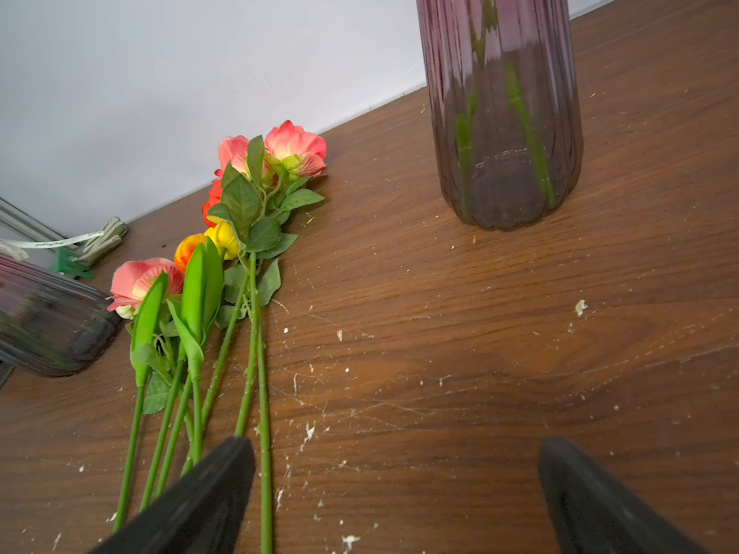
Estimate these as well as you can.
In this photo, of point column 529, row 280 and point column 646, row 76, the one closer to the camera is point column 529, row 280.
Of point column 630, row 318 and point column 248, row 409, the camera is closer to point column 630, row 318.
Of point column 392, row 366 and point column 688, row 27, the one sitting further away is point column 688, row 27.
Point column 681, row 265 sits 172 millimeters from the camera.
